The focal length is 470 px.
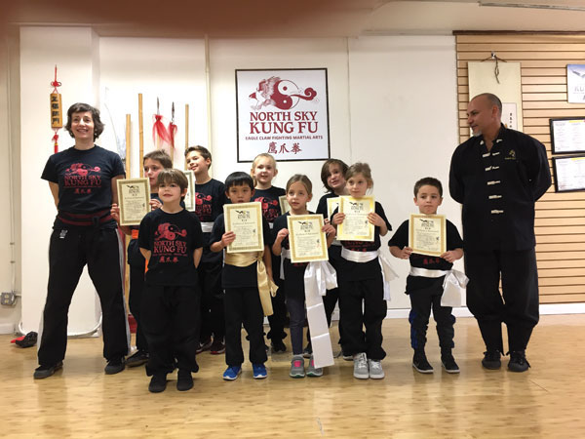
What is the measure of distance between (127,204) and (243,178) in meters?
0.80

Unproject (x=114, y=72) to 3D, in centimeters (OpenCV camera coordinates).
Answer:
(-184, -152, 481)

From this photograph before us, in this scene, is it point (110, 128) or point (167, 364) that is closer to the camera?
point (167, 364)

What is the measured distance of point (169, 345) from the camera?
300cm

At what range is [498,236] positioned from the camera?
10.3 feet

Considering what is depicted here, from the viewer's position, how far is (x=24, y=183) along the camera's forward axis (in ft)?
14.6

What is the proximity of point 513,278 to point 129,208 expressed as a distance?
2.64 metres

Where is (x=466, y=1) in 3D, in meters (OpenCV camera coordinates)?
(1.32, -1.65, 3.53)

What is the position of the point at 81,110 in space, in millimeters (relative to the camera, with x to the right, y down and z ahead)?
(-1443, -743, 3180)

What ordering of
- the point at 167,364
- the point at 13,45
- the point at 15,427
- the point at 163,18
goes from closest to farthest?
1. the point at 163,18
2. the point at 15,427
3. the point at 167,364
4. the point at 13,45

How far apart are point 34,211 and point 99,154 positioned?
5.40ft

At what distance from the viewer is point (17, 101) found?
4.67m

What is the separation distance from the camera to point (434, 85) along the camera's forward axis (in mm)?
5078

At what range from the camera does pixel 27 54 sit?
173 inches

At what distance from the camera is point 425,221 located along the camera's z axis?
3.12m

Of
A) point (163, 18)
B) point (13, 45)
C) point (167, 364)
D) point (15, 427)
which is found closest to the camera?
point (163, 18)

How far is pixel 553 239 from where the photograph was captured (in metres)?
5.17

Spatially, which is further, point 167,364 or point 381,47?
point 381,47

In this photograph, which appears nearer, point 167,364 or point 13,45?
point 167,364

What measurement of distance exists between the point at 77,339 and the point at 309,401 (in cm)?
275

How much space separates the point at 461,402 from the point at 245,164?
10.5ft

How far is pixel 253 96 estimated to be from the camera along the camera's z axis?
4941mm

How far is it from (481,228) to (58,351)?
3.06 meters
